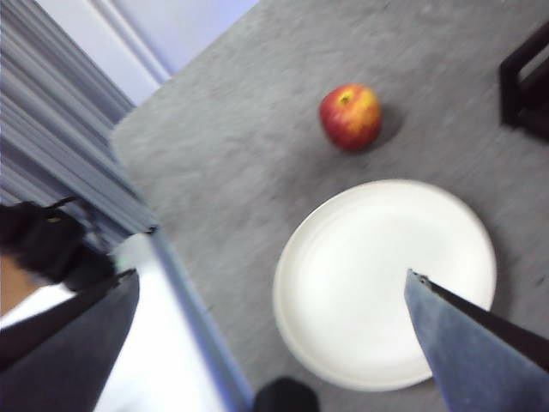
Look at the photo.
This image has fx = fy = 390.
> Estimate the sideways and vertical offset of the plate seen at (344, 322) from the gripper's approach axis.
The sideways and vertical offset from the gripper's axis to the plate seen at (344, 322) is 6.1 cm to the right and 16.7 cm down.
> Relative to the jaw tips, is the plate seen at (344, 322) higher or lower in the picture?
The plate seen at (344, 322) is lower in the picture.
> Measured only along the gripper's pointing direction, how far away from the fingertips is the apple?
Along where the gripper points, the separation between its tips and the apple is 33.4 cm.
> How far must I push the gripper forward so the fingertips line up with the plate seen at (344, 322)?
The approach-axis offset between the TCP and the plate is 19.0 cm.
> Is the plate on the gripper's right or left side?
For alignment with the plate, the direction of travel is right.
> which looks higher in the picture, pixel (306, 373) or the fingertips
In the picture, the fingertips appear higher than pixel (306, 373).
